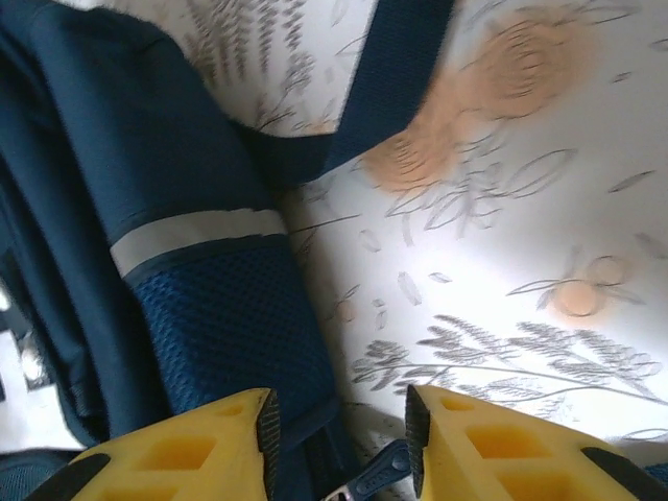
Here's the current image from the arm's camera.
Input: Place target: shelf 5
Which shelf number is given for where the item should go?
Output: The item should go on shelf 5.
Input: What's the depth to the spot at (419, 22) in m? Return JSON.
Output: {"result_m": 0.132}
Input: What depth would a depth sensor at the camera report for the point at (391, 74) in m? Return JSON.
Output: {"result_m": 0.141}
Input: Range to the spot at (379, 337) in m? Return JSON.
Output: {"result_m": 0.165}
Input: Between the spot at (193, 193) and the spot at (36, 440), how much farther out is the latter in m? Return JSON.
Output: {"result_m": 0.044}
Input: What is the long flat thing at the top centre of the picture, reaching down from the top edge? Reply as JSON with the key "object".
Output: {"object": "dark webbing strap"}
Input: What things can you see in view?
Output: I can see a dark blue padded strap with a light grey band, a dark webbing strap, a small dark-handled object, a patterned floral cloth and two yellow-and-black gripper fingers.
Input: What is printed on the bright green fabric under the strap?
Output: It's white, with flowers and leaves.
